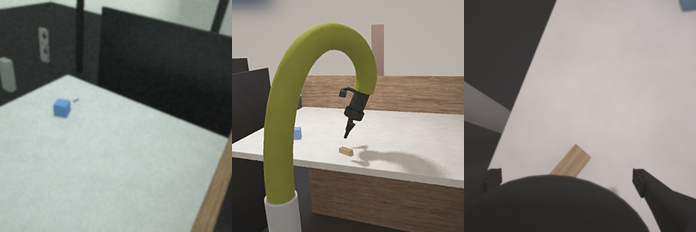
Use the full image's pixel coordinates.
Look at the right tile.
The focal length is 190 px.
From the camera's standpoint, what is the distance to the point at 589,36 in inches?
10.17

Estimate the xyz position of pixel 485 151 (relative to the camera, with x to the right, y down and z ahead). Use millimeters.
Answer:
(-553, 205, 1102)

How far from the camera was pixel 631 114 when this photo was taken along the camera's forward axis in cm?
22.6

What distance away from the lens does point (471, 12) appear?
137.0cm

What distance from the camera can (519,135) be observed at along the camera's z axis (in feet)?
0.75

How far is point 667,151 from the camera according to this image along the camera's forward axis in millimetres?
212

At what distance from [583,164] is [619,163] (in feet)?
0.15

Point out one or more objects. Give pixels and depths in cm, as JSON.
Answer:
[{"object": "block", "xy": [572, 162], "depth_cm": 19.8}]

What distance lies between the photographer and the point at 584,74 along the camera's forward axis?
24.4cm

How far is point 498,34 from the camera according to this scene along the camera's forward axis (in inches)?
51.40

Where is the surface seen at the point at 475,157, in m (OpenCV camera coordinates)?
(-0.608, 0.240, 1.097)

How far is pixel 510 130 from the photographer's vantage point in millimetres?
232
